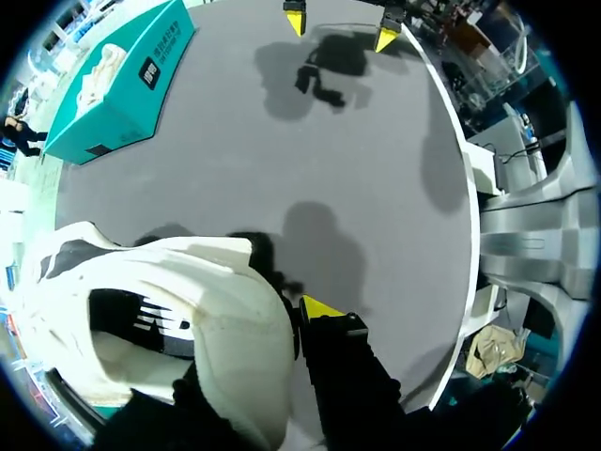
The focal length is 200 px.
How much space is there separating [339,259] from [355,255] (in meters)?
0.025

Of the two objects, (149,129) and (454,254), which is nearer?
(149,129)

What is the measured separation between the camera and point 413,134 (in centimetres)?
28.6

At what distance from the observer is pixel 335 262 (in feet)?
0.888

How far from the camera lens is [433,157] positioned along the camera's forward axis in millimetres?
286

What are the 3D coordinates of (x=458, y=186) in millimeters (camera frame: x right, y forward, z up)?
(325, 287, 76)

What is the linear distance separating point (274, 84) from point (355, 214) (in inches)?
10.15

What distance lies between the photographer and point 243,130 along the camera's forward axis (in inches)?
10.76

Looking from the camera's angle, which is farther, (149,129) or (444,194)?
(444,194)

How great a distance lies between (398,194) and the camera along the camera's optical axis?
0.279 metres

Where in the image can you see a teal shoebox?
[117, 89]

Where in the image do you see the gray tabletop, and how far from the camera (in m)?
(283, 160), 0.274 m

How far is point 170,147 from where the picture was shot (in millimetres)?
268

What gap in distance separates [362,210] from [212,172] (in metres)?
0.227

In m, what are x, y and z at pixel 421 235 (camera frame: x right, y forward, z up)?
(0.208, 0.278, -0.017)

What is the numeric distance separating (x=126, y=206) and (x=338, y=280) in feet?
1.245

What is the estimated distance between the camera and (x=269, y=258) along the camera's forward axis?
0.877ft

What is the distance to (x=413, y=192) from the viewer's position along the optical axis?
0.280m

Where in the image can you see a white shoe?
(189, 311)
